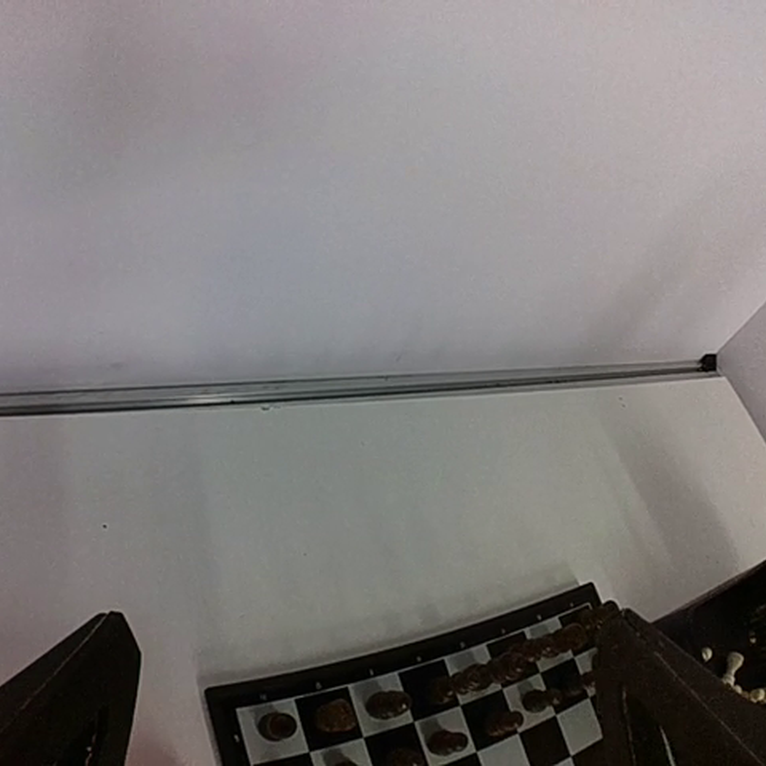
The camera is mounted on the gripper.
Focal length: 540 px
the board @ column 559, row 734 L/R of the jaws:
right
forward gap from fingertips along the approach axis to the board @ column 559, row 734 (cm):
9
